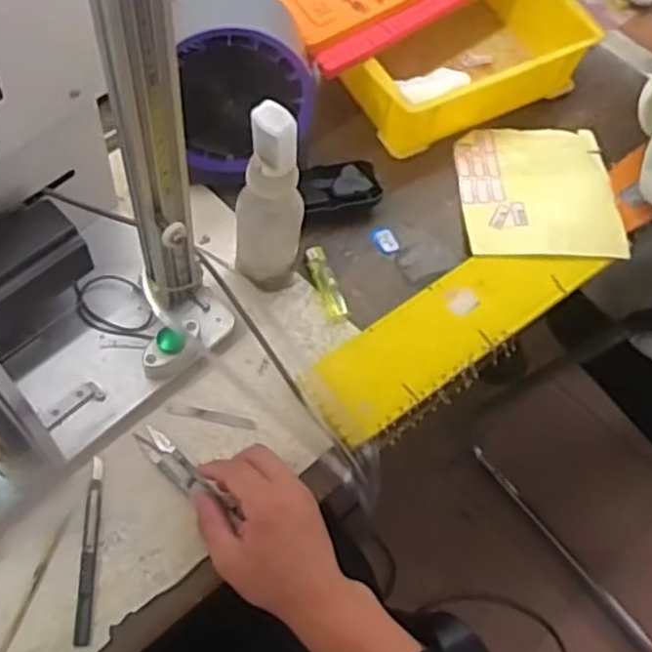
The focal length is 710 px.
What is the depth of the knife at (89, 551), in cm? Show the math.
Edges: (97, 456), (80, 647)
True span parallel to the image plane ~ 15.1 cm
Apparent span = sqrt((97 - 80)**2 + (647 - 456)**2) = 192 px
Distance from the camera = focal length * true span / apparent span = 710 * 15.1 / 192 = 55.8 cm
